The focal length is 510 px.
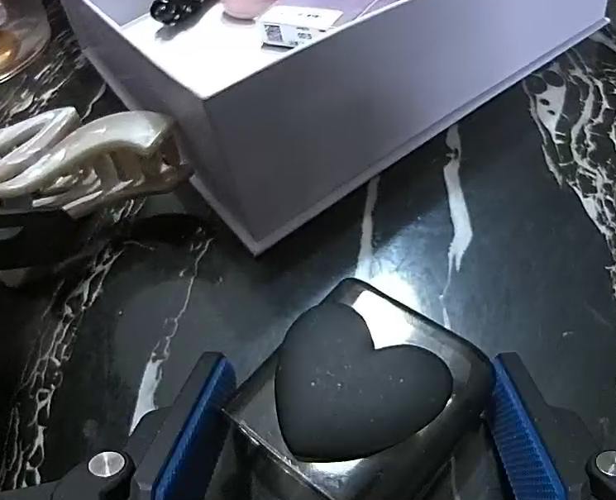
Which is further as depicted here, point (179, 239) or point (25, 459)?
point (179, 239)

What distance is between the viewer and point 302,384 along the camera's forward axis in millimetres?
95

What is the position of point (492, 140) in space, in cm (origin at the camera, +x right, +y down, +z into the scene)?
(6.7, -4.0, 17.5)

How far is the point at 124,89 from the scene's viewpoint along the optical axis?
0.218m

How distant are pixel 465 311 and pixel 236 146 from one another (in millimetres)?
78

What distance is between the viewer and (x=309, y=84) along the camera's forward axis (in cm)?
13.7

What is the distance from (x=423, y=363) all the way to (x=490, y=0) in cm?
13.3

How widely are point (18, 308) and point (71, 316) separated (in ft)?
0.090

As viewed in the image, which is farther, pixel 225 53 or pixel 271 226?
pixel 225 53

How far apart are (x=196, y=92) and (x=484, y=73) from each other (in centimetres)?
11.3

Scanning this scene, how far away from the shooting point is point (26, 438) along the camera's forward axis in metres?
0.134

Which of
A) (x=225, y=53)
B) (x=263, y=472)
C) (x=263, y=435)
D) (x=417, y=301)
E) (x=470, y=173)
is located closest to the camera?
(x=263, y=435)

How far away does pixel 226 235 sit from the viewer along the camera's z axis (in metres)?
0.169

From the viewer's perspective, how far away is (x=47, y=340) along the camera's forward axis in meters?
0.155

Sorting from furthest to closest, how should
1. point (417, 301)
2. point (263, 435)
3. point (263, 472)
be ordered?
1. point (417, 301)
2. point (263, 472)
3. point (263, 435)

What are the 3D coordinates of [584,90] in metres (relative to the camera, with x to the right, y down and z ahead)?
(0.116, -0.067, 0.185)

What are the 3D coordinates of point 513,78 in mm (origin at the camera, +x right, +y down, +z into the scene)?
(83, -71, 189)

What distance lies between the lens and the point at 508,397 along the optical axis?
0.321 feet

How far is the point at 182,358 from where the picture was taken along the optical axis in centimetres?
14.3

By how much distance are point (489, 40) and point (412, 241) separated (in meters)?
0.084

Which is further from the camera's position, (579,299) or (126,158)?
(126,158)

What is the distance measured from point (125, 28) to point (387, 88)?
0.213 meters

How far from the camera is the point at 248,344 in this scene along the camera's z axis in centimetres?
14.3
